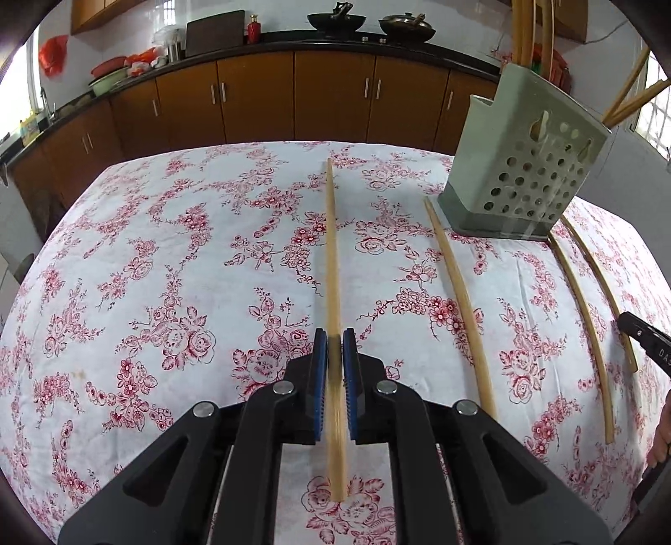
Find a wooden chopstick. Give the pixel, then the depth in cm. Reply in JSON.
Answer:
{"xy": [331, 251], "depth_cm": 16.0}

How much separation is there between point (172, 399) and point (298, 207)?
15.4cm

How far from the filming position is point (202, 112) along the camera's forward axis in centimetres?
98.8

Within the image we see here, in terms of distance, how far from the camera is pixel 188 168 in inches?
8.91

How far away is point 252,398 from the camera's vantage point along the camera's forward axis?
0.217ft

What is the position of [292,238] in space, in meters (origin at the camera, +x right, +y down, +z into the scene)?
(-0.028, -0.023, 0.170)

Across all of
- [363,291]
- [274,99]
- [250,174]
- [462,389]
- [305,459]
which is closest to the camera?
[305,459]

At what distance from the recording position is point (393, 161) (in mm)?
245

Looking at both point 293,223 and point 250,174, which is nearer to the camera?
point 293,223

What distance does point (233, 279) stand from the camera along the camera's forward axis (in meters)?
0.14

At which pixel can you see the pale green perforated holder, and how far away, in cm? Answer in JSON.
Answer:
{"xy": [524, 176], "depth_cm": 14.0}

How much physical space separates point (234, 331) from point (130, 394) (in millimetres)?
72

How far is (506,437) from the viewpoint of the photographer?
4.6 centimetres

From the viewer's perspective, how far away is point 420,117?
1069 millimetres

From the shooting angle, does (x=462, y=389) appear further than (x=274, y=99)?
No

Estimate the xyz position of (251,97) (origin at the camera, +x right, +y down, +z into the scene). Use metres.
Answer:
(-0.393, -0.824, 0.973)

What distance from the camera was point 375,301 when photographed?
0.14 m

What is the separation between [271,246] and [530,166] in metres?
0.19

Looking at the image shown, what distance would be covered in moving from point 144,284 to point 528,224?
0.993 feet
